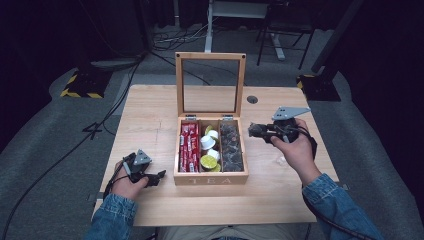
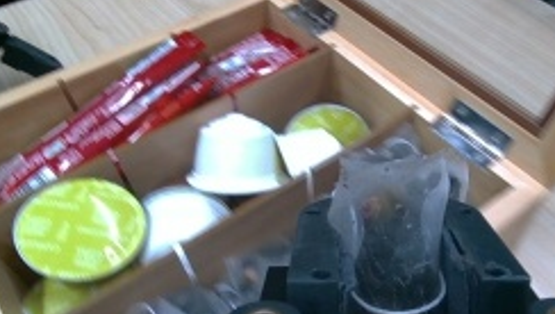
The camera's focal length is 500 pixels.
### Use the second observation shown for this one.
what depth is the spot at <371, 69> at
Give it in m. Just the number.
0.281

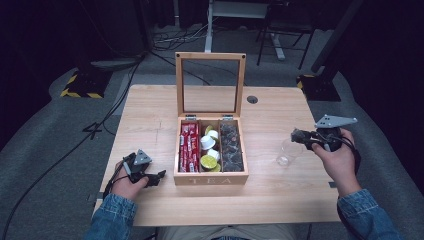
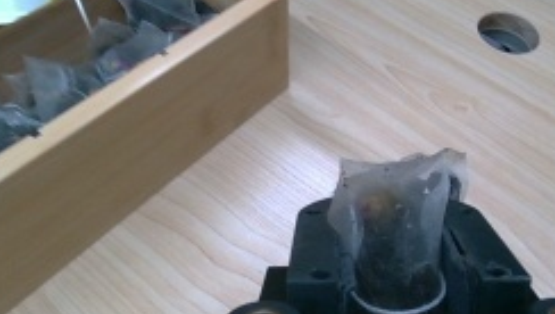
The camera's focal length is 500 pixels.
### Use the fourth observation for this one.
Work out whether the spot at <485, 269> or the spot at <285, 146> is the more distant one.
spot at <285, 146>

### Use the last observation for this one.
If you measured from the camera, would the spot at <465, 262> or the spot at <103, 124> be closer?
spot at <465, 262>

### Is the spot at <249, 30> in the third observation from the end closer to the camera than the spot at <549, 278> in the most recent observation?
Nope

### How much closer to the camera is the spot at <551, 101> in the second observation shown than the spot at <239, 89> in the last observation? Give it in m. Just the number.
0.091

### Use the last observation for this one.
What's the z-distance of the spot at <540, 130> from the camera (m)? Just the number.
0.318

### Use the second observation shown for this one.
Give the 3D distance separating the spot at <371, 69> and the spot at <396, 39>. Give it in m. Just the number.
0.021

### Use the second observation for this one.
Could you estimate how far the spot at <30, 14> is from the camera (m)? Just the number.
0.486

